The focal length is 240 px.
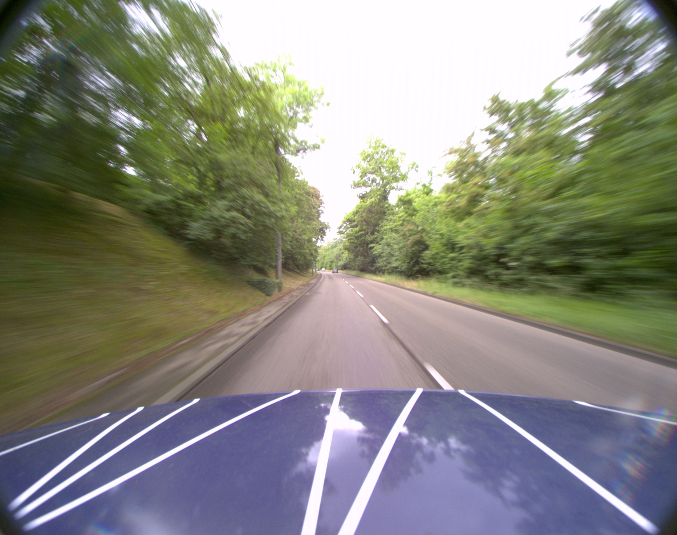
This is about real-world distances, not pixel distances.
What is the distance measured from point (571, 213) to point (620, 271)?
207cm

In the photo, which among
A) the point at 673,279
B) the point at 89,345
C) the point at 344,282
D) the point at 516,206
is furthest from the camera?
the point at 344,282

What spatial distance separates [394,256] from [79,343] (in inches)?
866

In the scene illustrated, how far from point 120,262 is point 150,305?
1949mm

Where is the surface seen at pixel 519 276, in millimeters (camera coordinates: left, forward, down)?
(-6191, 8176, 206)

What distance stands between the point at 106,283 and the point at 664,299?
11.9 m

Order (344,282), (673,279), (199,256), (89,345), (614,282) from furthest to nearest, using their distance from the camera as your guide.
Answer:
(344,282), (199,256), (614,282), (673,279), (89,345)

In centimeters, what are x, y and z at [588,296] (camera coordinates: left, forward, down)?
(-690, 658, 73)

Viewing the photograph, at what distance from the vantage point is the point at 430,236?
1596 cm

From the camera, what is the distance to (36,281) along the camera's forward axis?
13.9 feet

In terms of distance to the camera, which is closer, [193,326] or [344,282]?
[193,326]

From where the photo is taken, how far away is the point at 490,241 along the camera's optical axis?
904 cm

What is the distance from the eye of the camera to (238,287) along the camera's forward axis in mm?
10874

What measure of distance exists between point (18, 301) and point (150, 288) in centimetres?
257

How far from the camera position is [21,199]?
19.4ft

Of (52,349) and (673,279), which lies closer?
(52,349)

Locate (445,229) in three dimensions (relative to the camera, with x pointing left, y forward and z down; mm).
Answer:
(-6310, 14168, -2430)

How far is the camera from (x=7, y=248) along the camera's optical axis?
4.54 metres

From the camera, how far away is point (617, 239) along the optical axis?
18.3 ft

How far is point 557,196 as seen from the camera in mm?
8798

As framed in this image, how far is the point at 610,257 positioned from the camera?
5430mm

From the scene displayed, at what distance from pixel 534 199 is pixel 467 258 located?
3.41 metres

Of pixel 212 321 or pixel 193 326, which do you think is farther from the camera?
pixel 212 321
